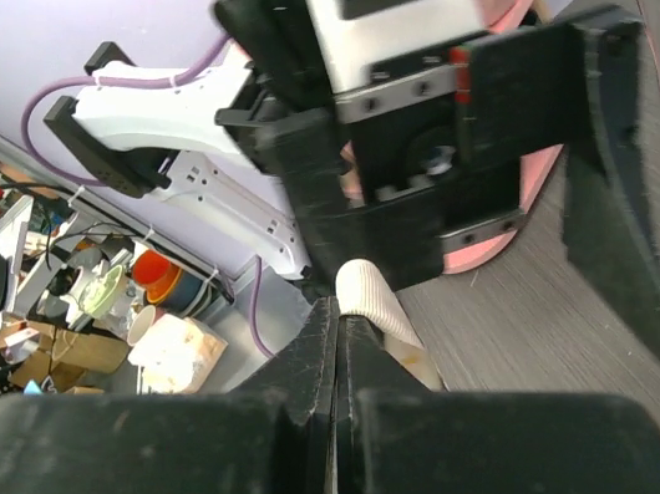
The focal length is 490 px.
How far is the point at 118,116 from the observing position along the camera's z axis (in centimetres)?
40.6

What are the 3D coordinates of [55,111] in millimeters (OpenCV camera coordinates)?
(-234, -115, 421)

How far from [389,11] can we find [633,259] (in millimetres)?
125

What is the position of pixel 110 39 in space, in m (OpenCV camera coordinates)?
(-0.304, -0.288, 0.684)

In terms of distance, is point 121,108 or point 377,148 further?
point 121,108

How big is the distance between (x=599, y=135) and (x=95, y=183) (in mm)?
714

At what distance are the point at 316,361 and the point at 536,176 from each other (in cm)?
56.4

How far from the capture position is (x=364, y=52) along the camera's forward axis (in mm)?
177

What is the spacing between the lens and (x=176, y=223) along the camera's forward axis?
87.2 centimetres

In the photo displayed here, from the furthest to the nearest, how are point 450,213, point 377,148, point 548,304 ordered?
point 548,304 → point 450,213 → point 377,148

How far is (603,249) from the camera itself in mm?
185

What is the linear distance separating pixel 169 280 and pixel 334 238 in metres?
0.81

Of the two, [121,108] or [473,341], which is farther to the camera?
[473,341]

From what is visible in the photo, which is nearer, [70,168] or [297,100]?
[297,100]

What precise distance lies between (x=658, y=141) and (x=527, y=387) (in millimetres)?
316

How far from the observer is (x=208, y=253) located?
0.93 metres

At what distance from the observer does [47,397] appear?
0.03 metres

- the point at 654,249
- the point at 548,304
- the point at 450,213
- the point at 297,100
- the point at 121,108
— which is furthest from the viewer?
the point at 548,304

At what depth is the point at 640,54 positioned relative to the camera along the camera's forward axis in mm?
166

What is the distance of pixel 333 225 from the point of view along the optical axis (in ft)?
0.56

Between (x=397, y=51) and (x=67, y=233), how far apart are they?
0.75 meters

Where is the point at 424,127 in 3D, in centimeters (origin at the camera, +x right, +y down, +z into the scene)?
(3.8, -4.8, 19.6)

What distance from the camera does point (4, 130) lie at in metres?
0.72
